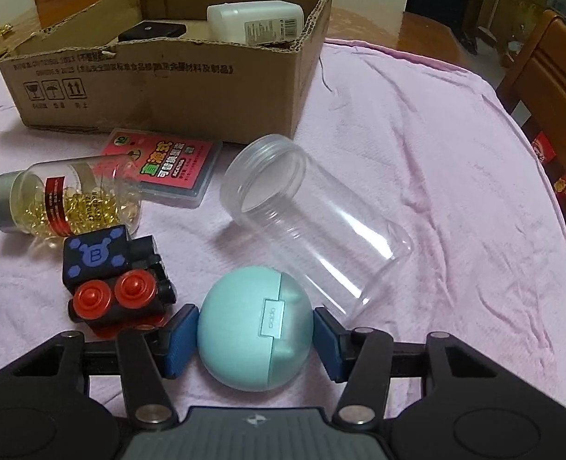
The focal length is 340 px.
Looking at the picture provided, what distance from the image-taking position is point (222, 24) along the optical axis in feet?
0.897

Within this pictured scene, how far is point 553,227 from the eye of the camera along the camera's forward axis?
0.216m

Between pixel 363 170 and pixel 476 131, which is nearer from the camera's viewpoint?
pixel 363 170

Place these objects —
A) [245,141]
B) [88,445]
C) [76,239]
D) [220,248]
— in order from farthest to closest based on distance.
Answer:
[245,141]
[220,248]
[76,239]
[88,445]

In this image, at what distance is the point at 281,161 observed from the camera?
16.5 centimetres

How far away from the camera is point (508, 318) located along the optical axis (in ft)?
0.549

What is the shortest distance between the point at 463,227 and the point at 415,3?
370.0 cm

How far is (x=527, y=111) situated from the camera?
405 mm

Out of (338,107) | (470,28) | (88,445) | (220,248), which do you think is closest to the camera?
(88,445)

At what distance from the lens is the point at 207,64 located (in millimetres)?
182

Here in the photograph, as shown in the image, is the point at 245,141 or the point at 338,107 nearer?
the point at 245,141

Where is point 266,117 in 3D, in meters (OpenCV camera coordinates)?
(-0.010, -0.070, 0.207)

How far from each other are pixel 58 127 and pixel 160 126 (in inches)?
4.28

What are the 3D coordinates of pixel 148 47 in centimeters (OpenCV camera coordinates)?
(-7.9, -11.1, 17.6)

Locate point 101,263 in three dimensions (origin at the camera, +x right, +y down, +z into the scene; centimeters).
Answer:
(-8.3, 1.5, 14.3)

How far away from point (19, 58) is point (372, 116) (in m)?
0.293

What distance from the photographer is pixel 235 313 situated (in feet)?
0.410

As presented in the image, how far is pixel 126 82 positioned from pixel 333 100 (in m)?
0.171

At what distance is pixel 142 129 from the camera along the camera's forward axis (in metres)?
0.230

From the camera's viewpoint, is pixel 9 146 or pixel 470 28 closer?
pixel 9 146

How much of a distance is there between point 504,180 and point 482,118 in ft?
0.304

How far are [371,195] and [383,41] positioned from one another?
0.303 m

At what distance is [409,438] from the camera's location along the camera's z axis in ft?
0.158
